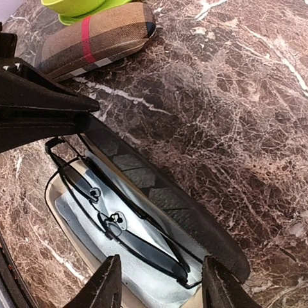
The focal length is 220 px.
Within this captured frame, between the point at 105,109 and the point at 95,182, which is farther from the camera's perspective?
the point at 105,109

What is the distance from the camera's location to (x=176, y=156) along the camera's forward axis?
0.173m

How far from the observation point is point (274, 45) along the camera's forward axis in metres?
0.168

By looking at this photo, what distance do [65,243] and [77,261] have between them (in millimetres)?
21

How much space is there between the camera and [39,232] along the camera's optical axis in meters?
0.199

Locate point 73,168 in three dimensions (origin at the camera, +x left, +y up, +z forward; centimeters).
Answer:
(6.7, -1.2, 17.5)

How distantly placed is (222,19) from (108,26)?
0.118 meters

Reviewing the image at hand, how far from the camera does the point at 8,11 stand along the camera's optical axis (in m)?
0.406

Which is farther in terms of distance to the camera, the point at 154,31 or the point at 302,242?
the point at 154,31

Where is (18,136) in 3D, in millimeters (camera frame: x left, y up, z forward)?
(77, 10, 109)

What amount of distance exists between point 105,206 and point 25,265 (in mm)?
145

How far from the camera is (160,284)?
0.132 metres

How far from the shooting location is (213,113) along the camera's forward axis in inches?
6.77

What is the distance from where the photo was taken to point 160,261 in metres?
0.135

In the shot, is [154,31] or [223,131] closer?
[223,131]

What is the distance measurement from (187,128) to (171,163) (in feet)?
0.104

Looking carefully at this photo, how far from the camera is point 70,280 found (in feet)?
0.576
